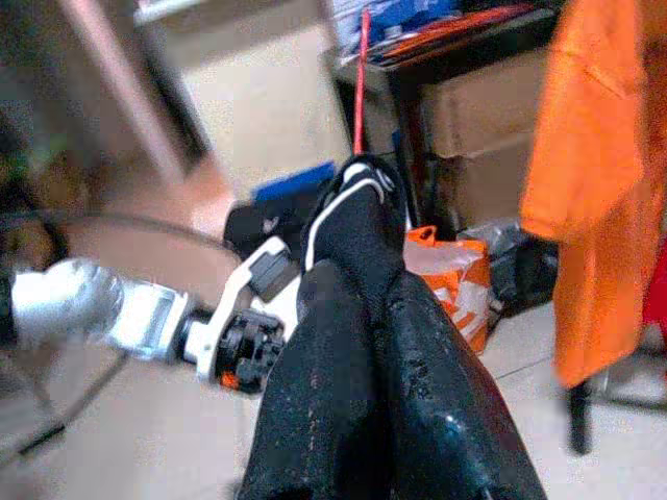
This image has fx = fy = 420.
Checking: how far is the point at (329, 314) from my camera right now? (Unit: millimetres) 72 millimetres.
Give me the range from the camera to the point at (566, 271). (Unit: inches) The depth is 26.5 inches.
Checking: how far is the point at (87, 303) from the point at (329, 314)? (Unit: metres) I get 0.345 metres.
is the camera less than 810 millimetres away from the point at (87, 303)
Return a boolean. true
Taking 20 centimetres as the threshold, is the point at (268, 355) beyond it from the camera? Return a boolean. true
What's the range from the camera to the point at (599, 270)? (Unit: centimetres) The camera is 67.4 centimetres from the point at (599, 270).
